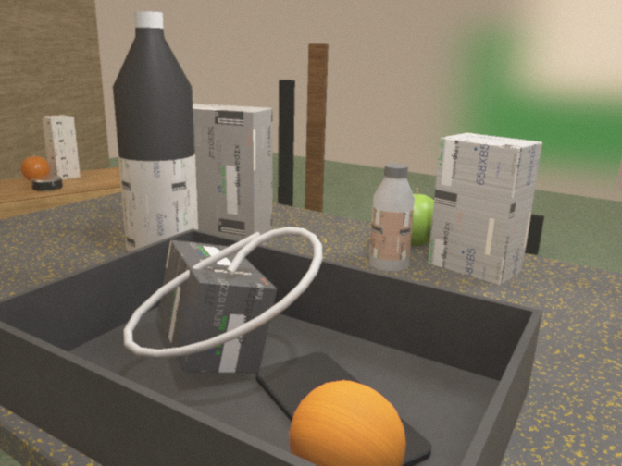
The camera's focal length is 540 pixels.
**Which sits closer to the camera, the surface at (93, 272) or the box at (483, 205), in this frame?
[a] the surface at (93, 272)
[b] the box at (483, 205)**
[a]

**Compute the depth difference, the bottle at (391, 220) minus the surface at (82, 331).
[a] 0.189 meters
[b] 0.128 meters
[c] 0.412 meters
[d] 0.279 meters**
[a]

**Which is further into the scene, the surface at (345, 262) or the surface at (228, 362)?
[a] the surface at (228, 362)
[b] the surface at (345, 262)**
[b]

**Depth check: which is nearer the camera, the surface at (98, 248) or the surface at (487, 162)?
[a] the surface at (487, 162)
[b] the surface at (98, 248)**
[a]

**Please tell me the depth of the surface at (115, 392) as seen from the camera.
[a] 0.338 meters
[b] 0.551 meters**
[a]

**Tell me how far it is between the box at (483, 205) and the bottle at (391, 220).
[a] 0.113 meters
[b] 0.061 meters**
[a]

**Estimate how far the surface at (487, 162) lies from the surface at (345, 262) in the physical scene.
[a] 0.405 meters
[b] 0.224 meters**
[b]

